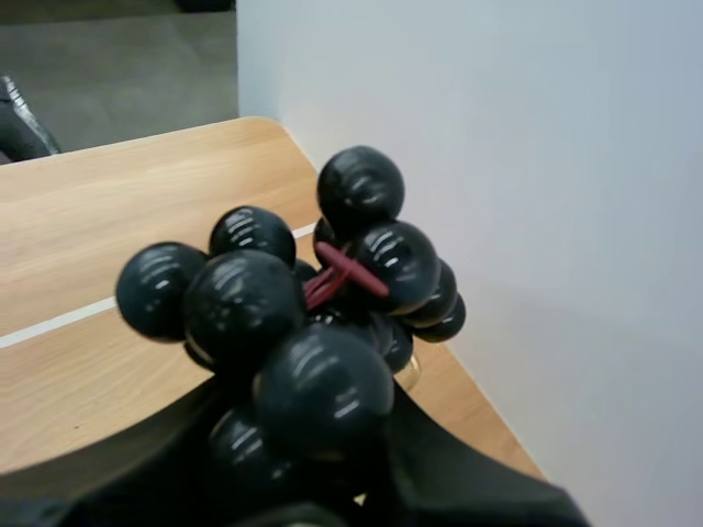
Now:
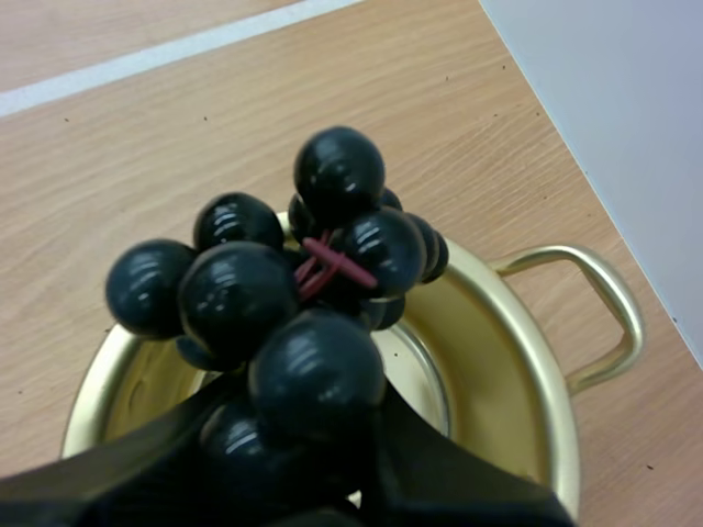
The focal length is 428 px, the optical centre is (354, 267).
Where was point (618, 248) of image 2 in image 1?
[442, 347]
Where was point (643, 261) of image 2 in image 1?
[454, 352]
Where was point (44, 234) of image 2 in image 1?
[157, 351]
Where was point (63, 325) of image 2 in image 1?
[167, 395]
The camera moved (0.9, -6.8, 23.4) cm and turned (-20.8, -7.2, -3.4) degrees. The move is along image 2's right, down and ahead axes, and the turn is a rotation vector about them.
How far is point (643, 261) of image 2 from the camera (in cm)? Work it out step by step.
In image 1: (454, 352)
Lens distortion: small
With the camera's turn undone = (454, 352) rotated by (20.8, 7.2, 3.4) degrees = (511, 203)
Disparity in x = 511 - 643 = -132 px
Pixels from centre = 511 - 354 = 157 px
Depth = (focal length * move right - pixels from centre * move ahead) / disparity = (428 * 0.9 - 157 * 23.4) / (-132) = (385.2 - 3673.8) / (-132) = -3288.6 / (-132) = 24.9 cm
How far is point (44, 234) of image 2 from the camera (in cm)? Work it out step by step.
In image 1: (157, 351)
Lens distortion: small
With the camera's turn undone = (157, 351) rotated by (20.8, 7.2, 3.4) degrees = (219, 184)
Disparity in x = 219 - 44 = 175 px
Pixels from centre = 219 - 354 = -135 px
Depth = (focal length * move right - pixels from centre * move ahead) / disparity = (428 * 0.9 - (-135) * 23.4) / 175 = (385.2 - (-3159)) / 175 = 3544.2 / 175 = 20.3 cm
